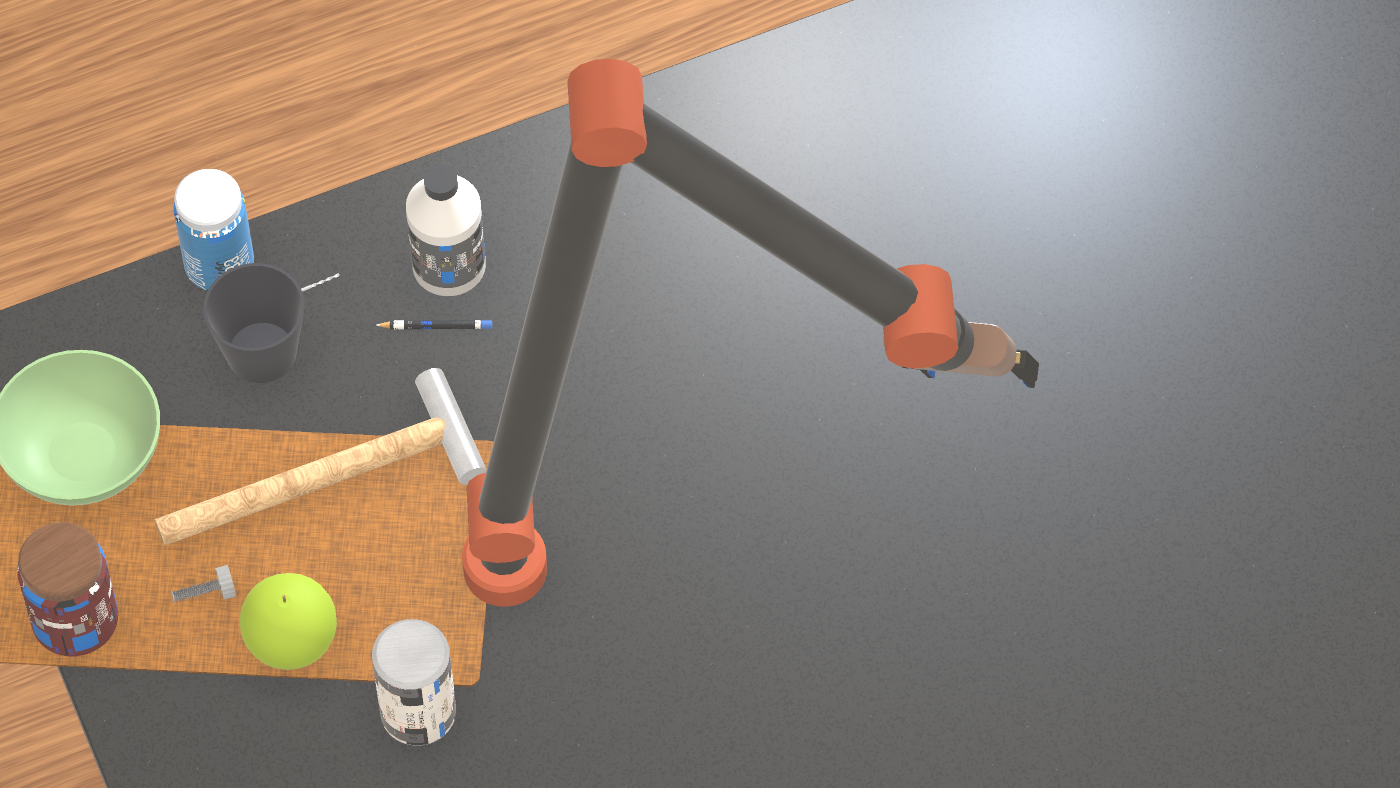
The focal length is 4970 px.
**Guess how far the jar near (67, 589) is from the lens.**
425 cm.

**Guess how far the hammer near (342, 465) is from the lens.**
442 cm.

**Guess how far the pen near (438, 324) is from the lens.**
451 cm.

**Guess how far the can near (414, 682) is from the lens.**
421 cm.

